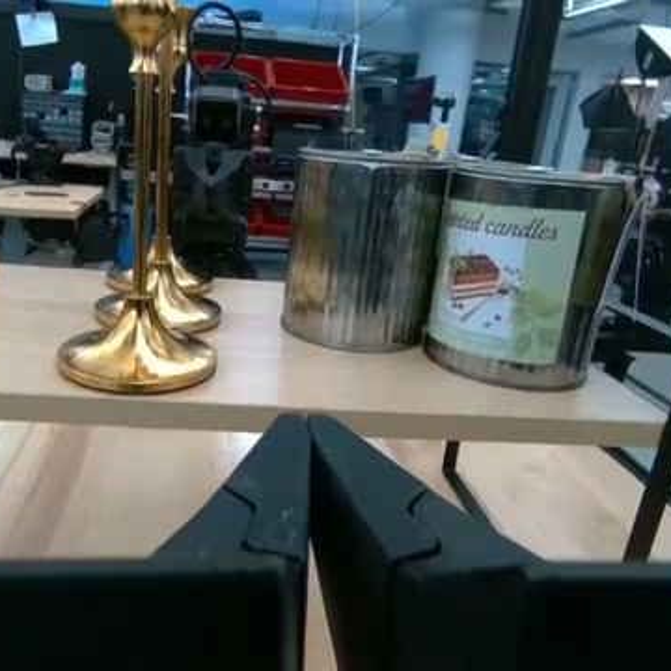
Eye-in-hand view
> check: width of the silver tin at (369,192) < 50 mm? Return a boolean.
false
